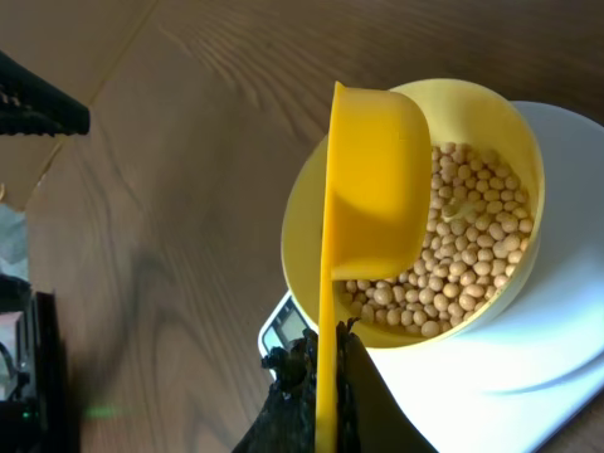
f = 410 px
What distance is the spot at (469, 222) from the camera at?
[a] 0.179 meters [b] 0.126 meters
[a] 0.179 meters
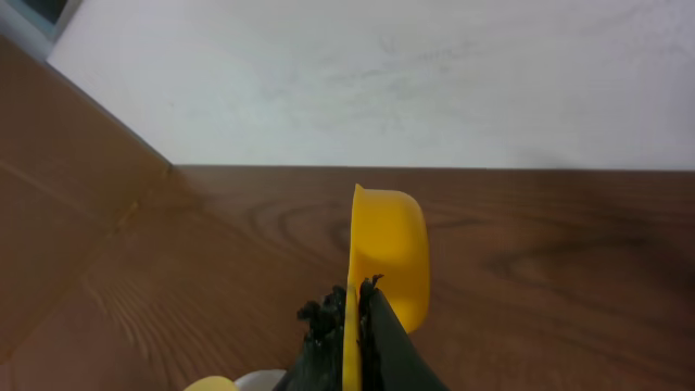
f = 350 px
What distance is the spot at (270, 216) from the camera at?
[a] 0.358 meters [b] 0.535 meters
[b] 0.535 meters
